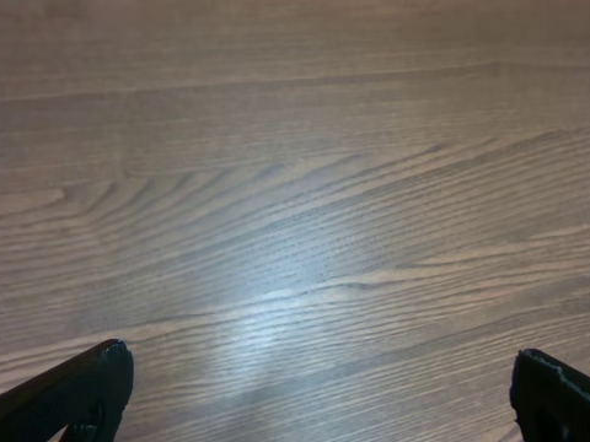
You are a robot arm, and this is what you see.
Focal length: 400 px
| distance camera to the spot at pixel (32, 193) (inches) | 13.3 |
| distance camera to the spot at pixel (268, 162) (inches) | 15.1 |
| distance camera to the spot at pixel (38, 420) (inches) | 2.7 |
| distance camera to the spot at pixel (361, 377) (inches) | 13.3 |
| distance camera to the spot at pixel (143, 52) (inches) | 15.5 |
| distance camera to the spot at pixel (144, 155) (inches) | 14.3 |
